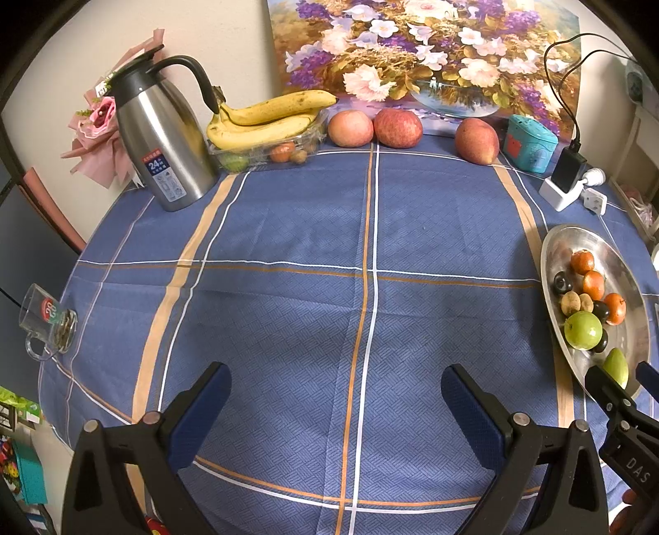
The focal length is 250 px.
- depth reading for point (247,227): 29.6 cm.
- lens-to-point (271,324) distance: 22.7 cm.
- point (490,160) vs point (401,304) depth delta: 7.6 cm.
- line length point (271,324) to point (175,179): 28.5 cm.
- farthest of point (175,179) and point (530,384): Point (175,179).
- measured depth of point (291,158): 34.2 cm.
